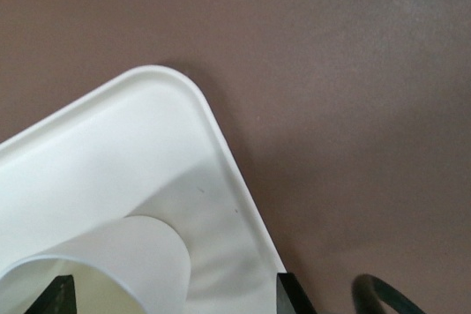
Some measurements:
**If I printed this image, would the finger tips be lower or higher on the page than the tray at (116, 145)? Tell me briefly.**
The finger tips are lower in the image.

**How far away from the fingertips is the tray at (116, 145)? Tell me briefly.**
Approximately 8.3 centimeters.

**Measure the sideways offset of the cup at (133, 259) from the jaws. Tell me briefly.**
Maybe 1.7 centimeters to the left.

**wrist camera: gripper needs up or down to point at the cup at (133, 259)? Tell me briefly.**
Go up.

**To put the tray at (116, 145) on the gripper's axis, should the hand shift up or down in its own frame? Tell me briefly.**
You'd move up.

